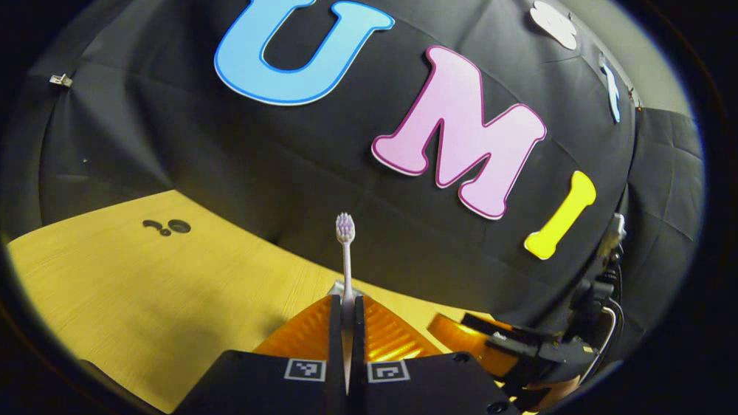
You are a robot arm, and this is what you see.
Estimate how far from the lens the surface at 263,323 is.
296mm
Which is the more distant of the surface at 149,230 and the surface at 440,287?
The surface at 440,287
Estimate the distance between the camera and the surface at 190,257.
331mm
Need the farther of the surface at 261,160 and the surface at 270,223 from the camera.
The surface at 270,223
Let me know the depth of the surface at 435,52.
355mm
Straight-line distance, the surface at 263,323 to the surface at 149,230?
304mm
